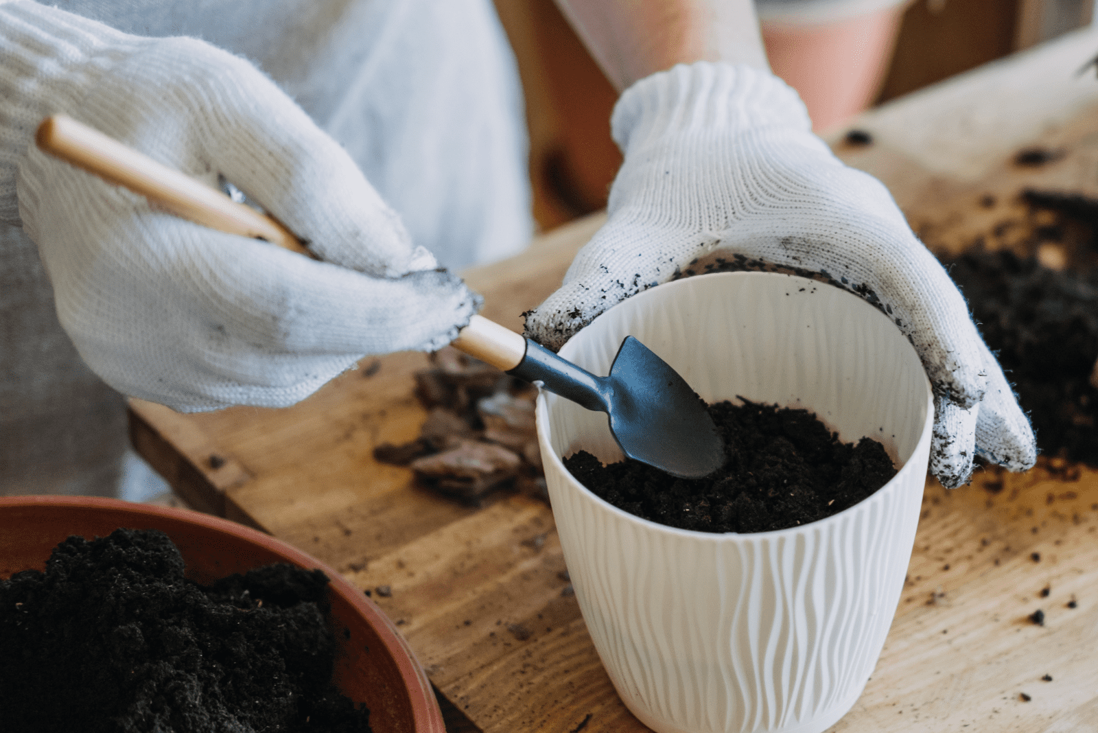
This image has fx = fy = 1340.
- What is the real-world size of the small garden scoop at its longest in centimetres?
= 23.0
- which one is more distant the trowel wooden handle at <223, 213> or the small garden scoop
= small garden scoop
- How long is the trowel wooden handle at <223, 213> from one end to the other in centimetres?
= 13.9
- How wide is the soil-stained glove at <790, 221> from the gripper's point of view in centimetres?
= 11.5
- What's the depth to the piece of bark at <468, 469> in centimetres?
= 51.6
